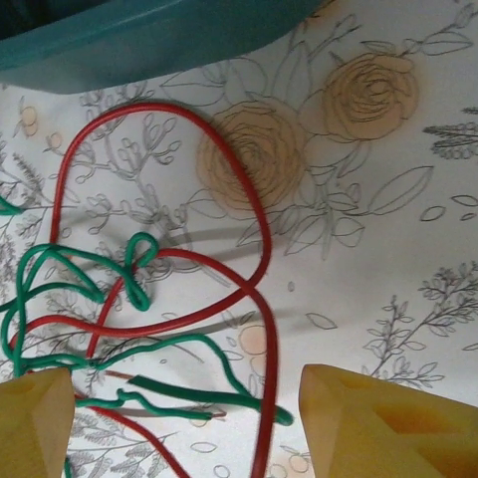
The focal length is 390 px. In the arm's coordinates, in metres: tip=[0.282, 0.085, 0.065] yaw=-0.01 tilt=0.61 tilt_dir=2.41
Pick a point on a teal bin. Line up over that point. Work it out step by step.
Teal bin: at (50, 45)
Where the gripper would land: (253, 329)
Offset right in the image ≈ -0.024 m
Offset up in the image ≈ 0.080 m
Image right, in the arm's axes = (cos(yaw), sin(yaw)) = (cos(-0.01), sin(-0.01)) = (1.000, -0.010)
Image up, in the arm's axes = (-sin(yaw), cos(yaw)) = (0.010, 1.000)
Move = offset right × image right + offset up × image up = -0.024 × (1.000, -0.010) + 0.080 × (0.010, 1.000) = (-0.023, 0.080) m
New position = tip + move = (0.282, 0.085) + (-0.023, 0.080) = (0.259, 0.165) m
Length of the move = √((-0.023)² + 0.080²) = 0.083 m
Lined up already (within 0.02 m)? 0.083 ≥ 0.02, so no
